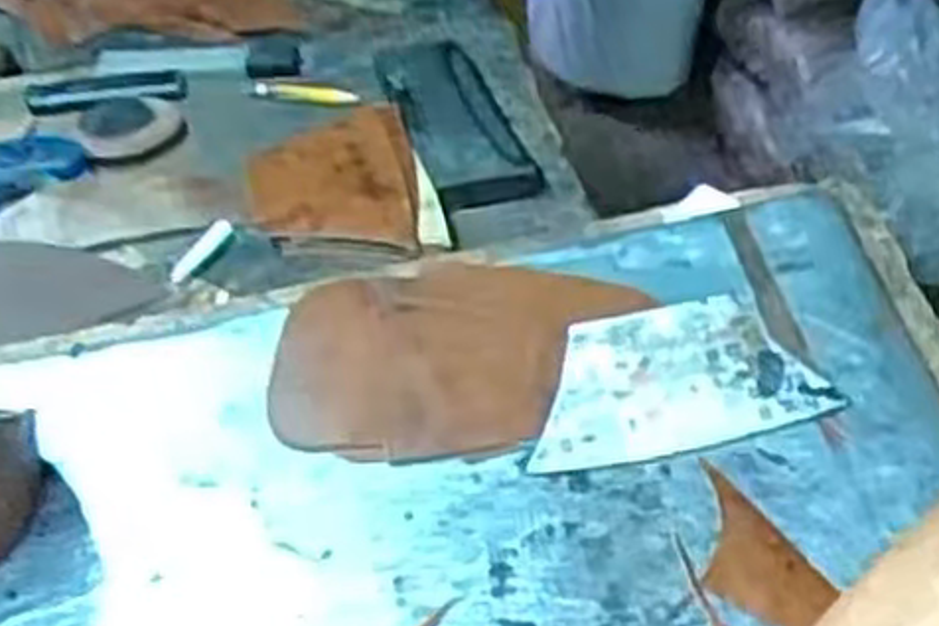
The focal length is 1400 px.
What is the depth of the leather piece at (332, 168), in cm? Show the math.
Opposite edges: (246, 178), (417, 178)
True size ≈ 8.6 cm
Apparent size = 417 - 246 = 171 px
Depth = focal length * true size / apparent size = 1400 * 8.6 / 171 = 70.4 cm
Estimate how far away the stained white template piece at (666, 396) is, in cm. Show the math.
Opposite edges: (526, 464), (846, 401)
True size ≈ 13.1 cm
Apparent size = sqrt((846 - 526)^2 + (464 - 401)^2) = 326 px
Depth = focal length * true size / apparent size = 1400 * 13.1 / 326 = 56.3 cm
